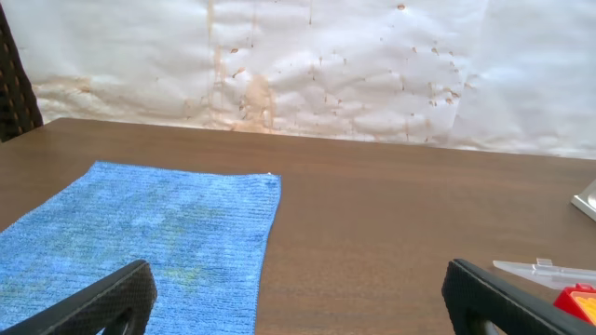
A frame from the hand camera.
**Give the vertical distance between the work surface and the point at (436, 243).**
approximately 0.0 in

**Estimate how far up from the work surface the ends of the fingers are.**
approximately 6.8 in

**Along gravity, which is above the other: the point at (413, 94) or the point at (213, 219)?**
the point at (413, 94)

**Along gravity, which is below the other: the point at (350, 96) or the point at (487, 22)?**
the point at (350, 96)

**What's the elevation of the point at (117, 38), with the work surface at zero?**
approximately 6.5 in

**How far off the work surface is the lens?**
approximately 9.9 in

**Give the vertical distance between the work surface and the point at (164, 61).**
approximately 5.0 in

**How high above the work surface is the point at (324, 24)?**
approximately 8.3 in

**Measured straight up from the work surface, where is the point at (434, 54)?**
approximately 6.9 in

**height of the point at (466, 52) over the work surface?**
approximately 7.2 in

